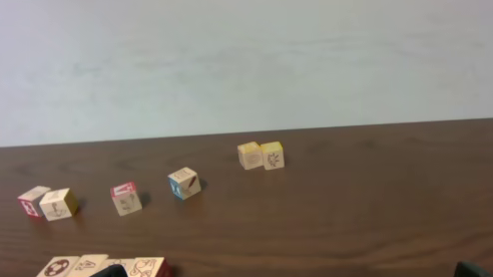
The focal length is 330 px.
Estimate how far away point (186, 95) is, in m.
0.59
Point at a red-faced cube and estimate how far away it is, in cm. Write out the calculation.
Position in the image: (31, 197)
Edges: (28, 214), (36, 187)
Apparent size = sqrt((36 - 28)^2 + (214 - 187)^2) = 28 px
Actual size: about 3.7 cm
Distance from the camera = focal length * actual size / apparent size = 330 * 3.7 / 28 = 43.6 cm
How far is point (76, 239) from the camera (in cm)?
39.1
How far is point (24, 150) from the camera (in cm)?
65.3
